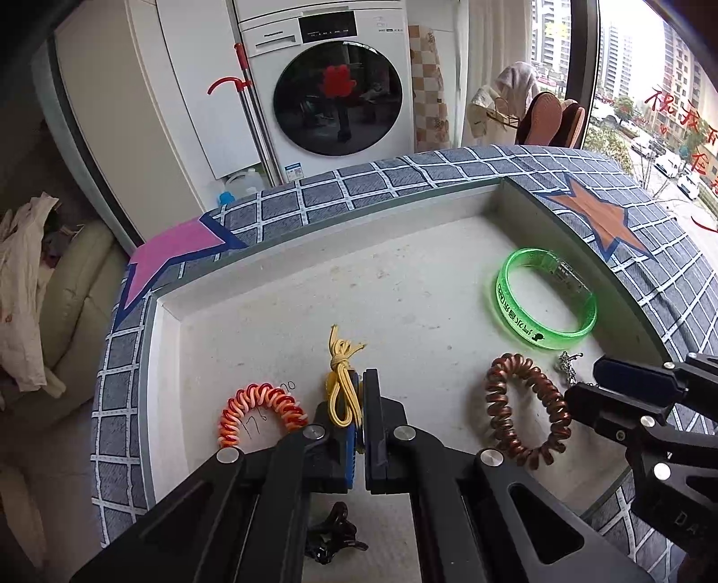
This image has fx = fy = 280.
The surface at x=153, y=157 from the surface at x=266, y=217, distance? I get 26.3 in.
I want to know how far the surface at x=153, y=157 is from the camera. Maybe 20.9 in.
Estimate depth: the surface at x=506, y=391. The depth is 5.0 in.
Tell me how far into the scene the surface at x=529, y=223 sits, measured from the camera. Depth: 7.1 in.
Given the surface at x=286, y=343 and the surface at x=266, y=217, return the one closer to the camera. Closer: the surface at x=286, y=343
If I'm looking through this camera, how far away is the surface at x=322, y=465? It's about 2.8 in away.
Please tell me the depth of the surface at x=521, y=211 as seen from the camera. I'd say 7.3 in.
